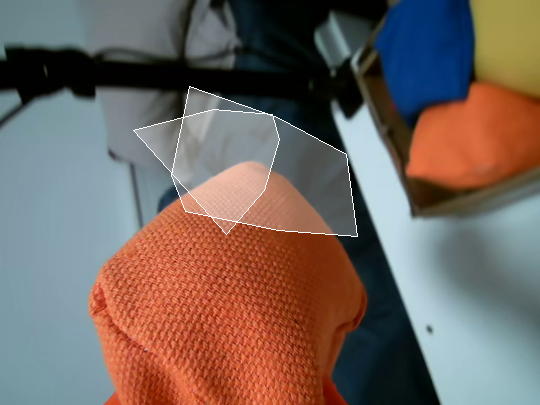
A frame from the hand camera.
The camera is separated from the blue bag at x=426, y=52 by 6.9 in.
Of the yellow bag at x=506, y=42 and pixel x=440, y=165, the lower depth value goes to the yellow bag at x=506, y=42.
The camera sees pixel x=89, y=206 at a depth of 34.1 in.
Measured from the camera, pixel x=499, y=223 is 9.2 in away.
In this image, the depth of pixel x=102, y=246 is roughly 33.7 in.
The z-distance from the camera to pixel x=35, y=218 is 32.1 in.
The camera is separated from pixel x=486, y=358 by 10.1 in.
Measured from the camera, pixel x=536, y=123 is 6.0 in away.
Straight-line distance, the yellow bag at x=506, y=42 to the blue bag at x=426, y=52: 1.7 in.
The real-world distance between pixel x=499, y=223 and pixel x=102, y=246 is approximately 36.2 in.
